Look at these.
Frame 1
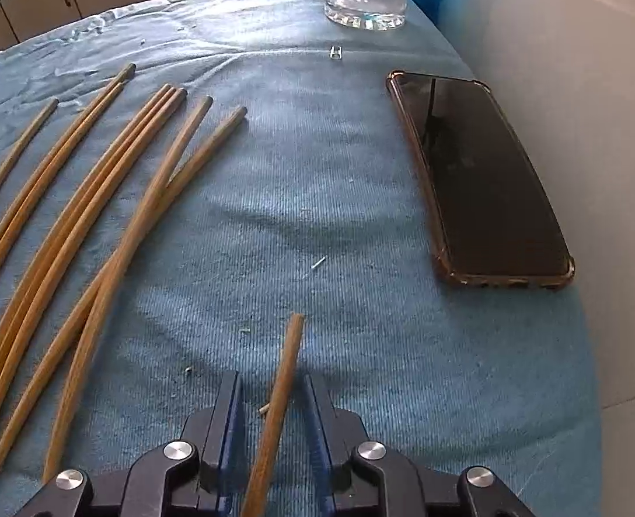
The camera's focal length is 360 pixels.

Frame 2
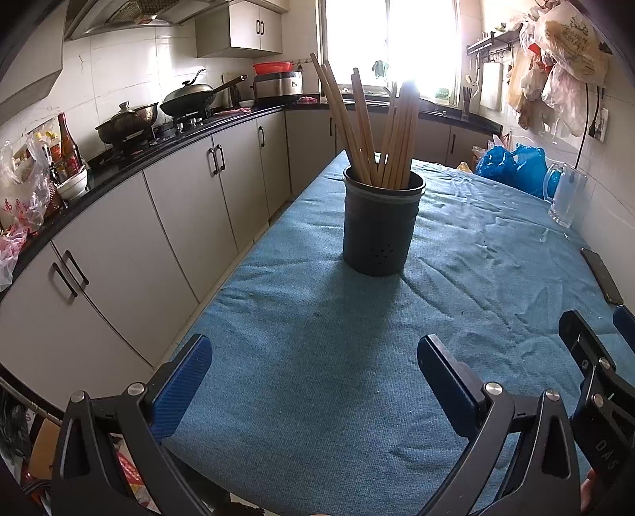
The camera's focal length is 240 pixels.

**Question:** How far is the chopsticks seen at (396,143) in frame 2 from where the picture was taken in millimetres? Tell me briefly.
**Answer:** 231 mm.

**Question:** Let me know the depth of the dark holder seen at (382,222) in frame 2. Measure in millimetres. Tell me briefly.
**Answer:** Around 217 mm.

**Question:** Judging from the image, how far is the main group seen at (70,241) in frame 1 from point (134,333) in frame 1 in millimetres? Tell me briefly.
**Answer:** About 64 mm.

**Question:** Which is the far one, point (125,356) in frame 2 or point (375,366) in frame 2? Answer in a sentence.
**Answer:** Point (125,356) in frame 2 sits farther back.

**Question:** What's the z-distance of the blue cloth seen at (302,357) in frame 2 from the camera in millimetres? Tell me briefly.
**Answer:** Looks like 190 mm.

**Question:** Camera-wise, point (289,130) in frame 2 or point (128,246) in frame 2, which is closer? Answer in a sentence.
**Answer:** Point (128,246) in frame 2 is nearer.

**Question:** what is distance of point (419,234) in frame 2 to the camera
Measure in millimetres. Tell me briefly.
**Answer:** 320 mm, roughly.

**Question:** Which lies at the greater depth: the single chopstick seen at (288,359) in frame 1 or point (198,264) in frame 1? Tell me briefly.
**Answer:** Probably point (198,264) in frame 1.

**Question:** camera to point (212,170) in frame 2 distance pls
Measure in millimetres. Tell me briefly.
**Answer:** Looks like 976 mm.

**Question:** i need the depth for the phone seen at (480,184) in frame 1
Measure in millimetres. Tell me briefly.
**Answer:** 174 mm or so.

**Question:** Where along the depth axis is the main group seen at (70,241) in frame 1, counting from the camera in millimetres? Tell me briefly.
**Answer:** 147 mm from the camera.

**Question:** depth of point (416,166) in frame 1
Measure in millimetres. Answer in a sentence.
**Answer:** I'd say 184 mm.

